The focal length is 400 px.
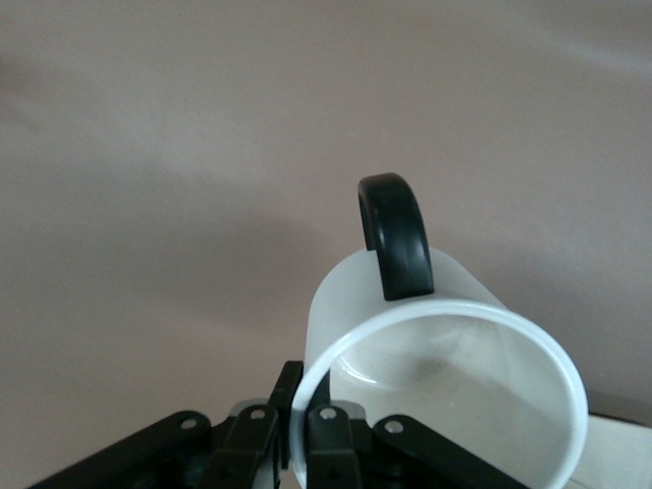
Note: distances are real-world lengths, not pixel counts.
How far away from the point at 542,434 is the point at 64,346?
17.47 inches

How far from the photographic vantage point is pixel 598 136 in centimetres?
36.2

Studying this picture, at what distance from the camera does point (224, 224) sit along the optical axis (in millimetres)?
387

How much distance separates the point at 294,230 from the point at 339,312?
0.824 feet

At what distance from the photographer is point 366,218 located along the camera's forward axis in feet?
0.464

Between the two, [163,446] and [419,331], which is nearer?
[163,446]

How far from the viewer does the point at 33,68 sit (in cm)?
38.2

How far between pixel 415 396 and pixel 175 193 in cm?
29.9

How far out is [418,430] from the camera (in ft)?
0.355

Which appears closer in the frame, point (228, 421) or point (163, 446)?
point (163, 446)

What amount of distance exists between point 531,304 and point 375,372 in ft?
0.798

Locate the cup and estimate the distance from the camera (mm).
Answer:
(437,367), 200 mm

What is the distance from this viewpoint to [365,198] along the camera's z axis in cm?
13.0

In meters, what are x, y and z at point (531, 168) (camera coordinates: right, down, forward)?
(0.189, -0.075, 0.367)

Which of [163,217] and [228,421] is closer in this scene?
[228,421]

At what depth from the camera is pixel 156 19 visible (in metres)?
0.372

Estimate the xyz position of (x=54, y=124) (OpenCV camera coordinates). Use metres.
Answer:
(-0.272, -0.123, 0.387)

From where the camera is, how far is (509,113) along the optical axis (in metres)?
0.364
